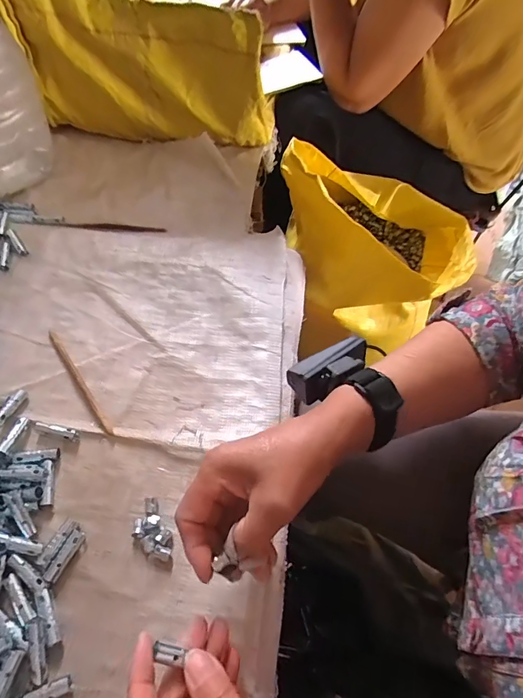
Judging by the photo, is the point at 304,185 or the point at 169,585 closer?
the point at 169,585

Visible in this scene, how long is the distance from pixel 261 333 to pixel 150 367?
0.121 meters

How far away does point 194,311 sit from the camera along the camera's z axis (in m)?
0.470

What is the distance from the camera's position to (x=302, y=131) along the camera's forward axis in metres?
0.710

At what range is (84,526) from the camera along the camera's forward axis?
13.92 inches

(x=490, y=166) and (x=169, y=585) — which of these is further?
(x=490, y=166)

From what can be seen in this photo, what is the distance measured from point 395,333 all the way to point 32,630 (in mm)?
564

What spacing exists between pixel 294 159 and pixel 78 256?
0.303m

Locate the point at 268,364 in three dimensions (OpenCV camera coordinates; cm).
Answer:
(0.7, 1.6, 43.0)

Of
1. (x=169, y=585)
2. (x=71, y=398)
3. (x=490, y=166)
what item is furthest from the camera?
(x=490, y=166)

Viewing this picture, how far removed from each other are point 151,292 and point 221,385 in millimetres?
144

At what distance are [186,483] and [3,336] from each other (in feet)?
0.833

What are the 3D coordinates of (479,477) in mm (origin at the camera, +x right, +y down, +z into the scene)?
(177, 104, 340)

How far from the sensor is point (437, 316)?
0.368 meters

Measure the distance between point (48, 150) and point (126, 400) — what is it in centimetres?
39.1

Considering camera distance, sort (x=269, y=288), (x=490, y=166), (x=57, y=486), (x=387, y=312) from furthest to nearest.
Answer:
(x=490, y=166)
(x=387, y=312)
(x=269, y=288)
(x=57, y=486)

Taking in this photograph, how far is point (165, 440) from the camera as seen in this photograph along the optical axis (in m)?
0.390

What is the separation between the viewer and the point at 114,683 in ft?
0.981

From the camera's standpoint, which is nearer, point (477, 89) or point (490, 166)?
point (477, 89)

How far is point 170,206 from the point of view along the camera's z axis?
563 millimetres

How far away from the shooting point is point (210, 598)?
328 millimetres

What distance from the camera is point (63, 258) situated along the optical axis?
49.8 cm

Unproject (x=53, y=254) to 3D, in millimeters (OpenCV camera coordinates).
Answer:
(-248, -112, 500)
